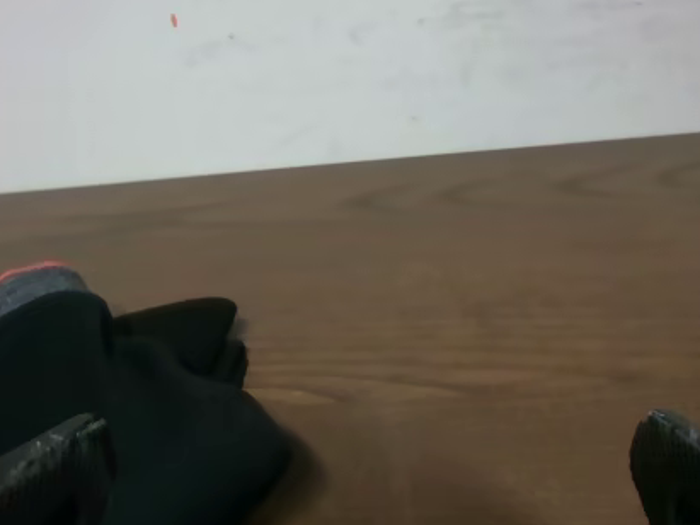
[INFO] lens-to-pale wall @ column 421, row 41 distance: 21.2 inches
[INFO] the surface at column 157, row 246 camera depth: 20.1 inches
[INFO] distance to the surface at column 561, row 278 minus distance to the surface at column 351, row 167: -8.2 inches
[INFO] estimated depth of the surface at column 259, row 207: 21.6 inches
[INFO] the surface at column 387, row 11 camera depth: 20.7 inches
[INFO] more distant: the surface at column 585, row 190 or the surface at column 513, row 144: the surface at column 513, row 144
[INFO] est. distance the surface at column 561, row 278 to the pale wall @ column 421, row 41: 11.2 inches
